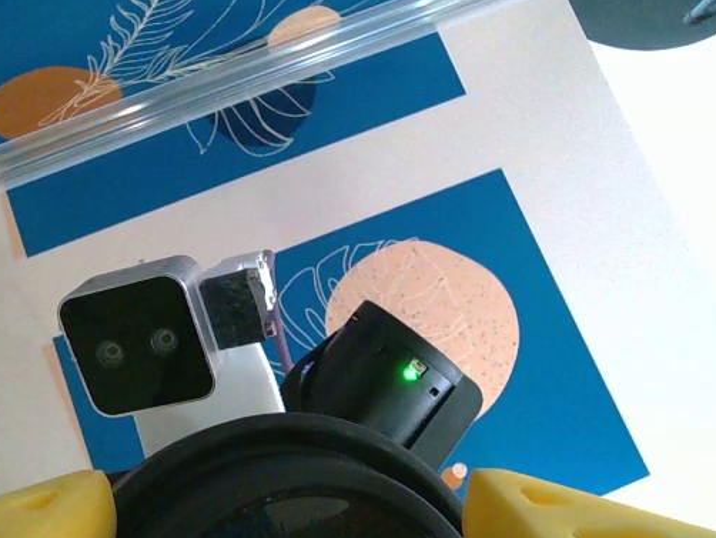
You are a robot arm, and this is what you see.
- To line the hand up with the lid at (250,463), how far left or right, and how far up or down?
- Left by 0.6 centimeters, then up by 1.0 centimeters
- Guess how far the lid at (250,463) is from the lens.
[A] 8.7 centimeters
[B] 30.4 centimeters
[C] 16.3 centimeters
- [A] 8.7 centimeters
